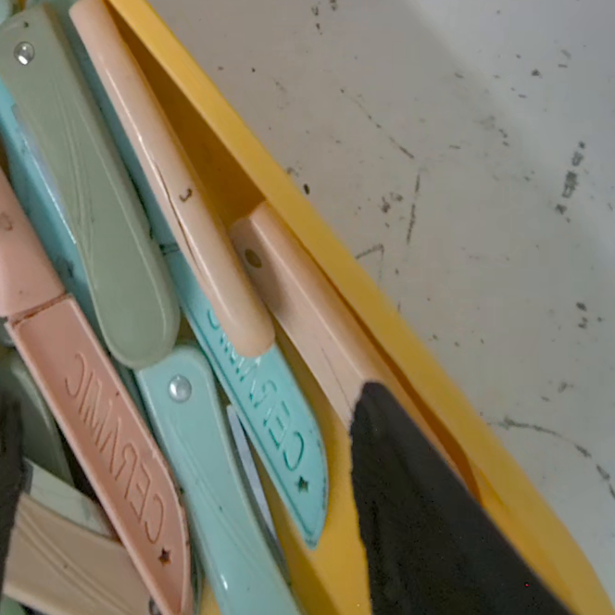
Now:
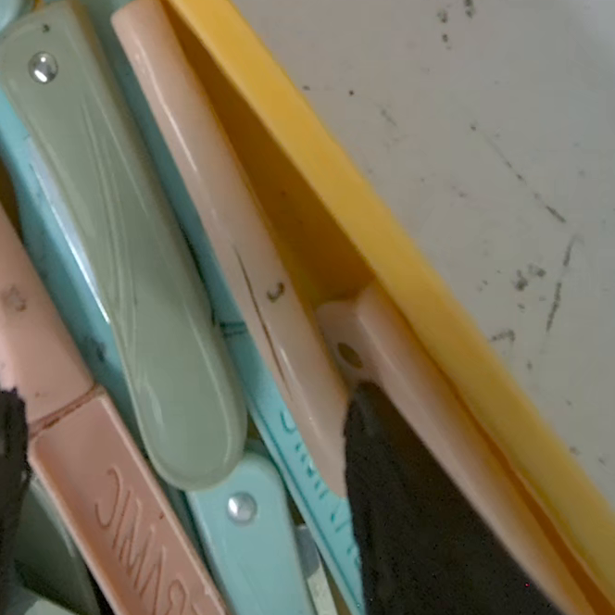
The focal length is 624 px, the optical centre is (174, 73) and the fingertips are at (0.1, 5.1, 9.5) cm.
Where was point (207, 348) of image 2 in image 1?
[148, 258]
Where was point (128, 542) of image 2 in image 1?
[91, 411]
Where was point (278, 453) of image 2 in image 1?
[206, 345]
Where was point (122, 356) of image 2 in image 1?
[84, 263]
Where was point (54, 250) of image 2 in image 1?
[34, 191]
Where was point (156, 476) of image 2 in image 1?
[111, 359]
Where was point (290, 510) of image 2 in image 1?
[218, 393]
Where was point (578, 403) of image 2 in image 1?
[435, 299]
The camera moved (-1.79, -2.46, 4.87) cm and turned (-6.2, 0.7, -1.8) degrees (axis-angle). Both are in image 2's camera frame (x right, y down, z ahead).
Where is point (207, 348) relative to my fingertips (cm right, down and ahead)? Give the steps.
In image 1: (148, 258)
Lens distortion: small
Without the rotation = (148, 258) rotated by (6.2, -0.7, 1.8) degrees = (136, 186)
Shift in y = 186 - 348 = -162 px
Pixels from centre = 186 - 73 = 113 px
Depth = (focal length * move down - pixels from centre * move ahead) / shift = (624 * (-2.46) - 113 * 4.87) / (-162) = (-1535.04 - 550.31) / (-162) = -2085.35 / (-162) = 12.9 cm
Right of the camera ~ 0.7 cm
Down from the camera ~ 5.3 cm
Offset = (right, down, depth) - fingertips = (0.7, 5.3, 12.9) - (0.1, 5.1, 9.5) = (0.6, 0.2, 3.4) cm
Would closing now pinch that exact spot? no
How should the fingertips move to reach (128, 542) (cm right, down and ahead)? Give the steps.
In image 1: (91, 411)
Lens distortion: small
Without the rotation = (91, 411) rotated by (6.2, -0.7, 1.8) degrees = (79, 326)
Shift in y = 326 - 542 = -216 px
Pixels from centre = 326 - 73 = 253 px
Depth = (focal length * move down - pixels from centre * move ahead) / shift = (624 * (-2.46) - 253 * 4.87) / (-216) = (-1535.04 - 1232.11) / (-216) = -2767.15 / (-216) = 12.8 cm
Right of the camera ~ -0.9 cm
Down from the camera ~ 9.0 cm
Offset = (right, down, depth) - fingertips = (-0.9, 9.0, 12.8) - (0.1, 5.1, 9.5) = (-1.0, 3.9, 3.3) cm
Would closing now pinch that exact spot? no
